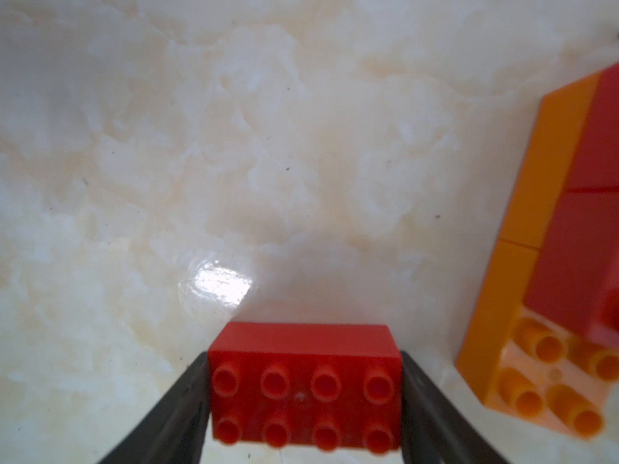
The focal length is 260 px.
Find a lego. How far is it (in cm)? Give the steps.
Position in the image: (307, 383)
Endpoints: (211, 385), (400, 390)
Size in the image = √((400 − 211)² + (390 − 385)²) = 189 px
Physical size ≈ 5.7 cm
Depth = focal length × physical size ÷ size in the image = 260 × 5.7 ÷ 189 = 7.8 cm
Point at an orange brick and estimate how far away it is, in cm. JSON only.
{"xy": [564, 109], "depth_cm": 7.8}
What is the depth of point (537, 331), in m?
0.073
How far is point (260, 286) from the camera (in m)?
0.104
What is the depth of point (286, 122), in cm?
9.8
